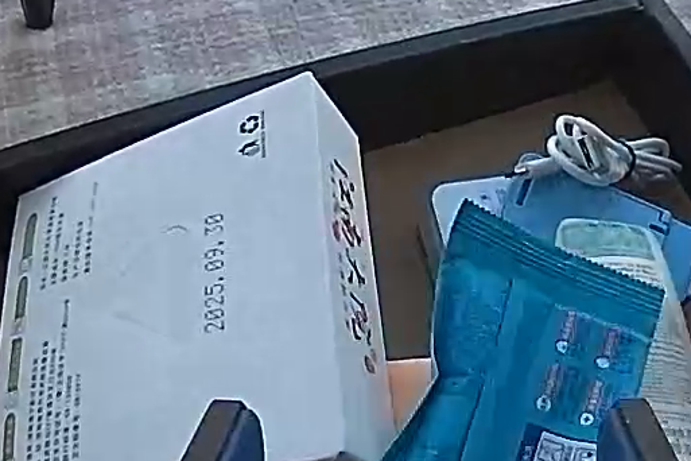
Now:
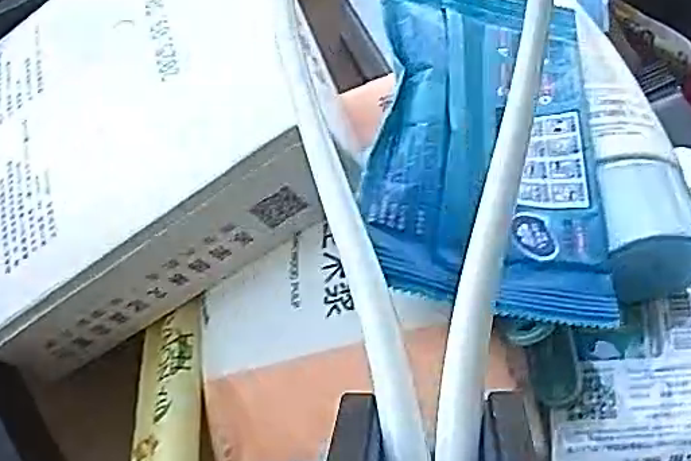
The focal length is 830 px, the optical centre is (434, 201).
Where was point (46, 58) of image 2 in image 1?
[97, 234]
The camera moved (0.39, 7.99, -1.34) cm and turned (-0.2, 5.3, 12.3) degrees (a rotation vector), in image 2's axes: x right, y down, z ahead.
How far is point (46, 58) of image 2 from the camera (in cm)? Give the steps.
Same point in image 1: (97, 234)
Lens distortion: too large to triangulate
Depth ≈ 24.6 cm
